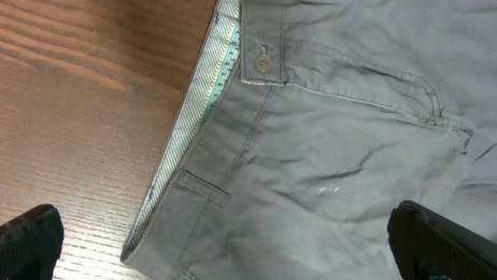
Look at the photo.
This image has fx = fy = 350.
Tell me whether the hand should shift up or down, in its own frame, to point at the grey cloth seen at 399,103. down
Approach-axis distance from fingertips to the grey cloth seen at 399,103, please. roughly 22 cm
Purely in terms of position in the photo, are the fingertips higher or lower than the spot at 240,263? higher
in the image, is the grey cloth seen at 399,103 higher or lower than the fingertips higher
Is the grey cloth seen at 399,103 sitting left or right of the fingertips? right
